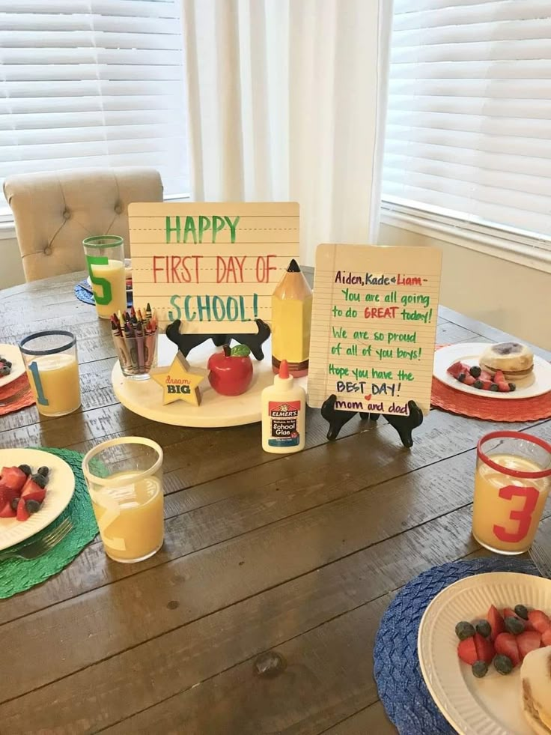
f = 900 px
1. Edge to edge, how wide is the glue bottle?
0.2 ft
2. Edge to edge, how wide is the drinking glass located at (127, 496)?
0.3 ft
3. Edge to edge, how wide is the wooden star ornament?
0.2 ft
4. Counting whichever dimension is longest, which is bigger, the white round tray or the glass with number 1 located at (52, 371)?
The white round tray
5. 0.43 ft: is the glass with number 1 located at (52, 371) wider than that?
No
